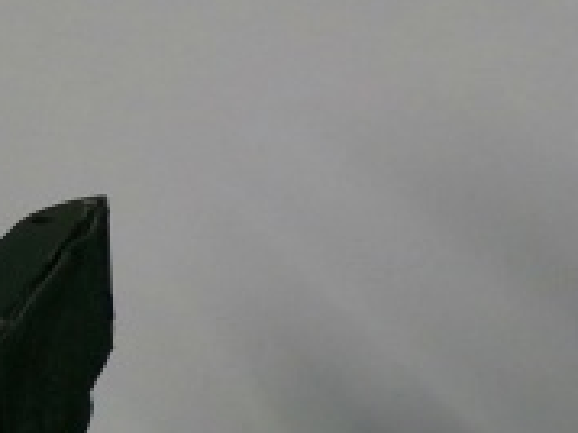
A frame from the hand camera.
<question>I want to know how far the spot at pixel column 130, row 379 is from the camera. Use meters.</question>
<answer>0.164 m.</answer>
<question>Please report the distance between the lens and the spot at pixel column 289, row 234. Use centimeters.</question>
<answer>17.8 cm.</answer>
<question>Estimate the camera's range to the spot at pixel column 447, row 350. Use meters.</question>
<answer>0.151 m.</answer>
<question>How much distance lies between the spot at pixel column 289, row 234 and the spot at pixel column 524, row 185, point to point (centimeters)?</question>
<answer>5.9 cm.</answer>
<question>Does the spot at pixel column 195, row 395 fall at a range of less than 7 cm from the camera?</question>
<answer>No.</answer>
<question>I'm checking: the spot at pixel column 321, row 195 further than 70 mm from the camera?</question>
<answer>Yes.</answer>
